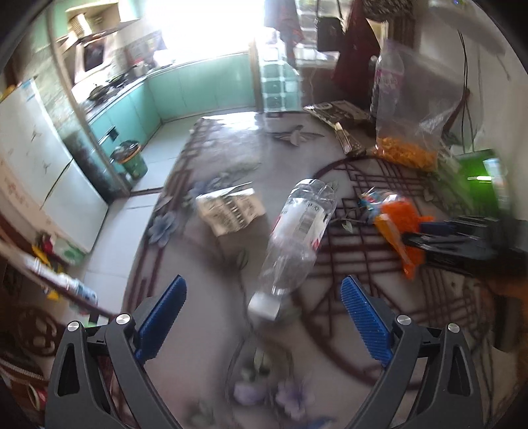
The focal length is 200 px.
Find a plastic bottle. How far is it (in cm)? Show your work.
Location: (307, 212)
Opposite edges: (269, 240), (315, 257)
Apparent size = √((315 - 269)² + (257 - 240)²) = 49 px
True size ≈ 5.5 cm
Distance from the camera = focal length × true size / apparent size = 200 × 5.5 / 49 = 22.4 cm
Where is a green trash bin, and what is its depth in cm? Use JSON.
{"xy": [127, 154], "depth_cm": 141.4}
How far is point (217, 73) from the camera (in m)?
1.820
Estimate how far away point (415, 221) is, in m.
0.208
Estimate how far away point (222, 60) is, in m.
1.686
